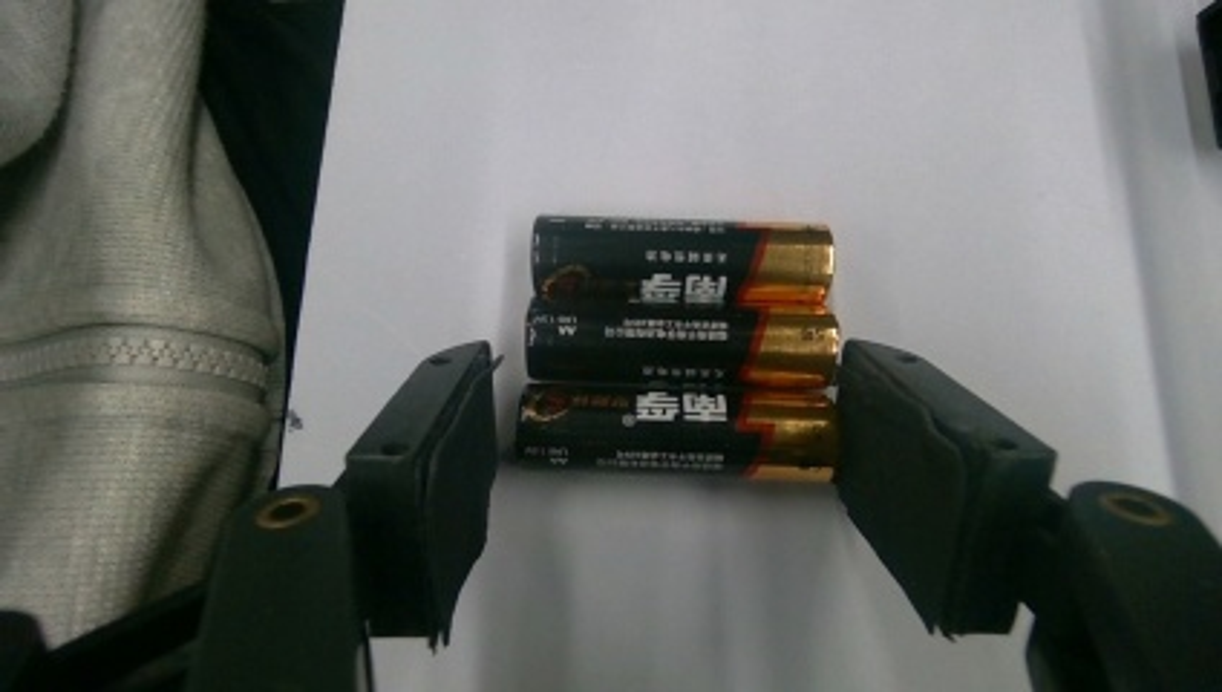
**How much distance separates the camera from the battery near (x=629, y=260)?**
It's about 101 mm away.

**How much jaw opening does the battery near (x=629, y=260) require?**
14 mm or so.

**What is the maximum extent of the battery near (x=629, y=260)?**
I'd say 48 mm.

